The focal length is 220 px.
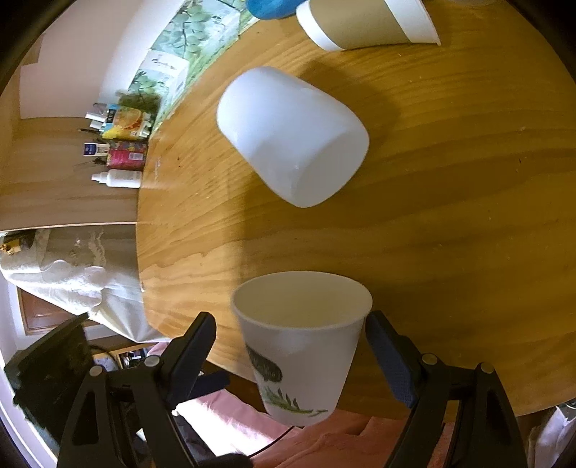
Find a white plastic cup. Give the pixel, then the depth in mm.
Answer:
[291, 136], 93 mm

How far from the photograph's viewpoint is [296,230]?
0.520 ft

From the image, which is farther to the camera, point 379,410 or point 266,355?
point 379,410

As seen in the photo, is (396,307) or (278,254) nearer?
(396,307)

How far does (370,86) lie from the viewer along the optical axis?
0.11 metres

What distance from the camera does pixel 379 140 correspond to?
0.379 ft

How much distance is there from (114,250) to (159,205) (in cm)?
28.5

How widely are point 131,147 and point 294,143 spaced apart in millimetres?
513

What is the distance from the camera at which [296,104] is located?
0.09 meters

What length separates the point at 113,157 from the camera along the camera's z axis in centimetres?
34.7

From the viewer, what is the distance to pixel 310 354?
84 mm

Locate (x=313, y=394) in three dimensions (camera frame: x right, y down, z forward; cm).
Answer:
(1.1, 7.1, 9.6)

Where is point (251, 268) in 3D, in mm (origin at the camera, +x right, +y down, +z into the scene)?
(-35, 13, 190)

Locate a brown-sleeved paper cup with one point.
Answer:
(367, 25)

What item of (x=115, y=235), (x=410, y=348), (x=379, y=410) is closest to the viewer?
(x=410, y=348)

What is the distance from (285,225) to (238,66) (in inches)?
8.63

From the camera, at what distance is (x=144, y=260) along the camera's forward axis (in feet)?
1.35

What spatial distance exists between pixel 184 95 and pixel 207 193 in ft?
0.80

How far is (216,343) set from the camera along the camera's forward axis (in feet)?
0.79
